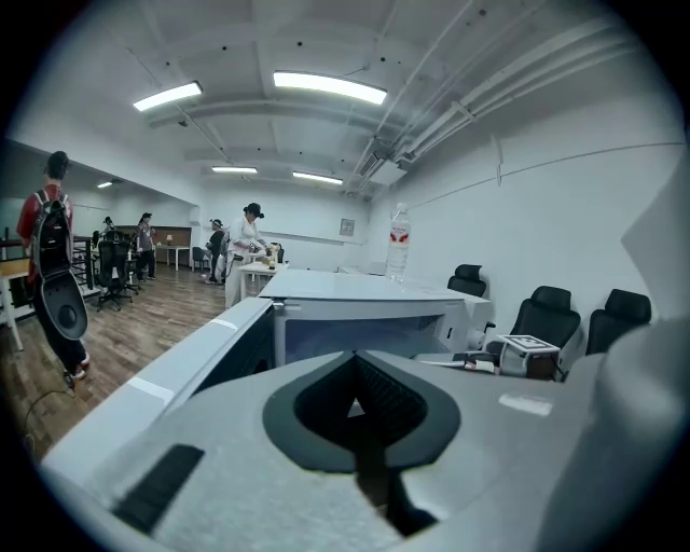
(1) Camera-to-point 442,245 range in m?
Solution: 2.18 metres.
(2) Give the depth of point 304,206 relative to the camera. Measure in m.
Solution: 4.97 metres.
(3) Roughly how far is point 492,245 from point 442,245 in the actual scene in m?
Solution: 0.79 metres.
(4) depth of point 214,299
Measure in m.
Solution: 2.75 metres.
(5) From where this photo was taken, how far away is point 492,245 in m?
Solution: 1.42 metres.
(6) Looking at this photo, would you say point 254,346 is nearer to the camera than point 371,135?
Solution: Yes.
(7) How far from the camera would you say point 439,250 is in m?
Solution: 2.24 metres.
